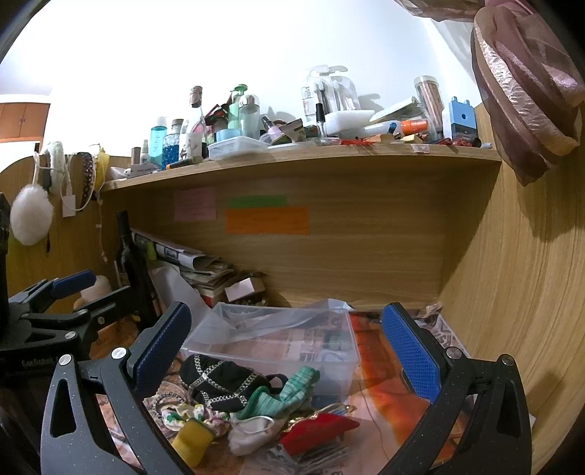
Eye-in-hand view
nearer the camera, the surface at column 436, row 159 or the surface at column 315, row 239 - The surface at column 436, row 159.
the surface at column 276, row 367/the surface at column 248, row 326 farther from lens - The surface at column 248, row 326.
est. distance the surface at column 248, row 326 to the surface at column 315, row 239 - 242 mm.
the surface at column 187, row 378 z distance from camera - 250 mm.
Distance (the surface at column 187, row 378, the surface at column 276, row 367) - 129 mm.
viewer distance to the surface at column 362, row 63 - 392 mm.
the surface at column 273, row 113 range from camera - 474 mm.
